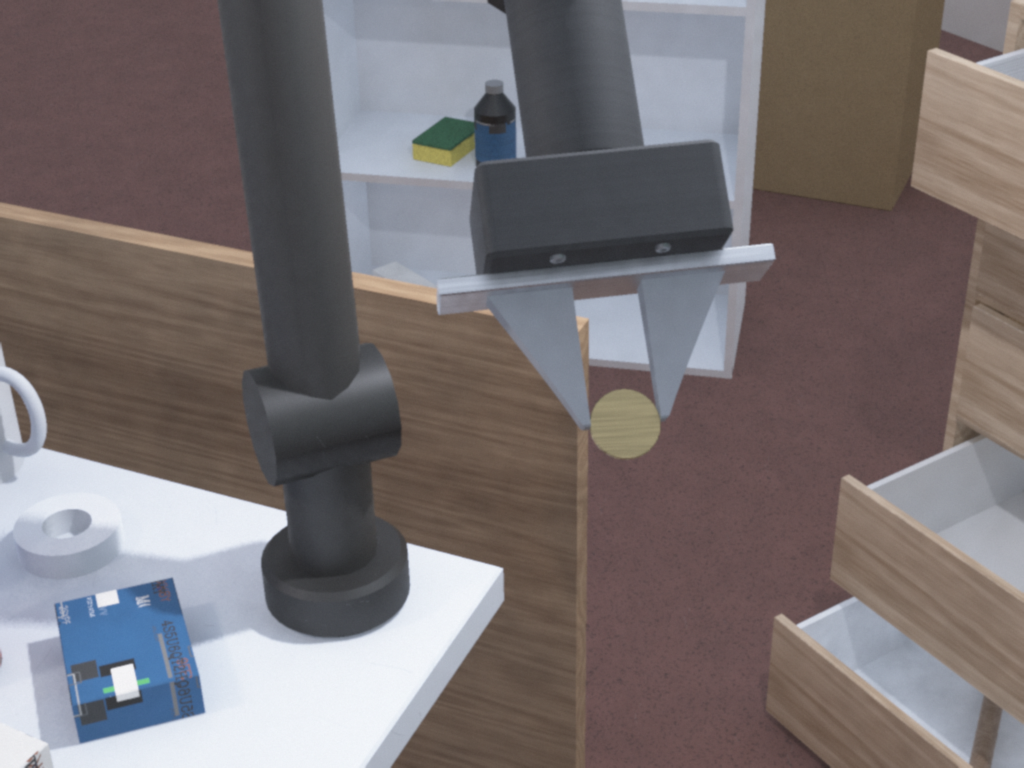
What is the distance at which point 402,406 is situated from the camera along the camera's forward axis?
113.2cm

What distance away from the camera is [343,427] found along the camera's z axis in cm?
90.3

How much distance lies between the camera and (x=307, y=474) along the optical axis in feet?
3.01

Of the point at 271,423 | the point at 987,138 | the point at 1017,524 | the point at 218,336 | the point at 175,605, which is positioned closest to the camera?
the point at 271,423

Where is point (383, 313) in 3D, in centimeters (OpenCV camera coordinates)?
(-8.8, -4.8, 109.6)

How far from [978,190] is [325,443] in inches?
36.38

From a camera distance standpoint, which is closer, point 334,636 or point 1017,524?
point 334,636

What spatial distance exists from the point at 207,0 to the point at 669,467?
8.156 ft

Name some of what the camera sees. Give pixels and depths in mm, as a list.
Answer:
- box [128,660]: 909 mm

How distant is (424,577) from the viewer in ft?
3.33

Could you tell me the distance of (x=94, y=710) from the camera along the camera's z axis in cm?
88.6

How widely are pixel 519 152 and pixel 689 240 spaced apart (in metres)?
2.17

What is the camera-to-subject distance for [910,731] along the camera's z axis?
1.72m

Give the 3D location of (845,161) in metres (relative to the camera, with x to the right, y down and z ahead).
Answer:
(0.658, -0.439, 3.148)

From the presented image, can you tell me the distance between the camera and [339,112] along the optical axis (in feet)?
8.84

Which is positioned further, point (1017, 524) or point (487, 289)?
point (1017, 524)

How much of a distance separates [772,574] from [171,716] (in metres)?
1.41

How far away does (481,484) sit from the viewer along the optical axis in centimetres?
113.8
